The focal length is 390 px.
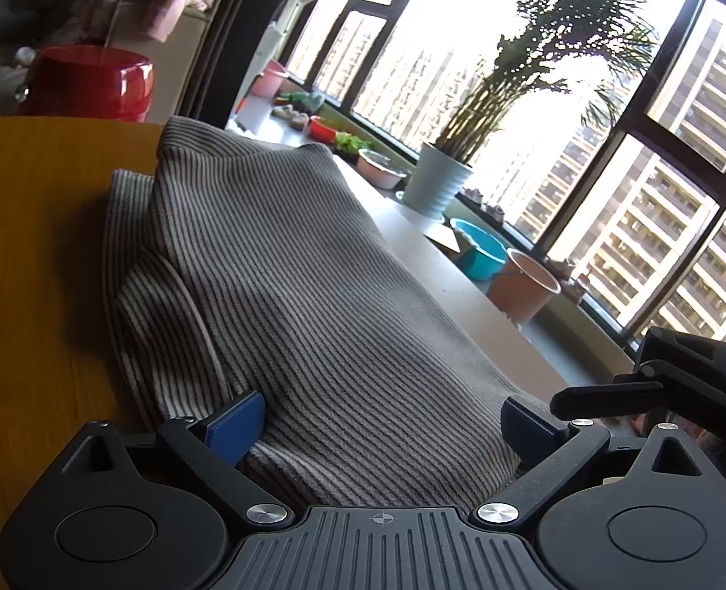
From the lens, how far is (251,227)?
0.726 ft

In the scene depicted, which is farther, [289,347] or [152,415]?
[289,347]

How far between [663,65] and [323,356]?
2271 millimetres

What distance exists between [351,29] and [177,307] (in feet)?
11.995

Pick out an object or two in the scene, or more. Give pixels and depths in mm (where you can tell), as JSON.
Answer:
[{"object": "potted plant", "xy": [435, 184], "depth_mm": 1984}, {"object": "grey striped garment", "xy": [296, 294], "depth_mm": 200}, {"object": "blue basin", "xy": [480, 250]}, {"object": "wooden table", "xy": [29, 273]}]

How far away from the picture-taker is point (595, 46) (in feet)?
4.771

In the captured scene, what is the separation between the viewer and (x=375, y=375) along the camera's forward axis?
18.1cm

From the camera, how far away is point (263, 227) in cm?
22.6

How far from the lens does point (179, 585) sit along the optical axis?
3.8 cm

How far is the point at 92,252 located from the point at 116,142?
7.29 inches

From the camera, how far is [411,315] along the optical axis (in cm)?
24.0

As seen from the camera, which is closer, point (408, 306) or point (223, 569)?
point (223, 569)

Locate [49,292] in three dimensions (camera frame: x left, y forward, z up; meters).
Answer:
(0.165, 0.157, 0.002)

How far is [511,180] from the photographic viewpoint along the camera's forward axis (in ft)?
6.916

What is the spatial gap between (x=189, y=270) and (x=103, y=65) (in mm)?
536

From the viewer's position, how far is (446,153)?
2.010 m

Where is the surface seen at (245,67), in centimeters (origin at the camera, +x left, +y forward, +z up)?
(47.6, 133.0, 90.8)

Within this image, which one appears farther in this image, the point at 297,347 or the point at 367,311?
the point at 367,311
